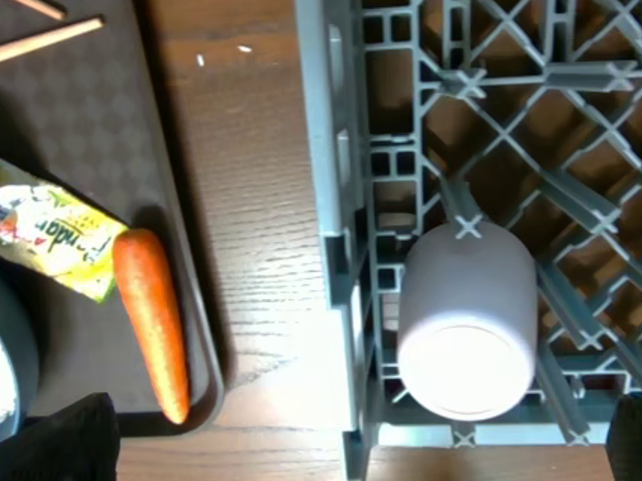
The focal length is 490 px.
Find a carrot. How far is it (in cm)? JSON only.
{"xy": [142, 269], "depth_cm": 28.3}
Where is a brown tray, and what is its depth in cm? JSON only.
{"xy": [54, 110], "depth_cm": 27.7}
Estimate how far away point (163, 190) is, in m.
0.291
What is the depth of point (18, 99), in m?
0.277
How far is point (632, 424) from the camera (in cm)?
8.7
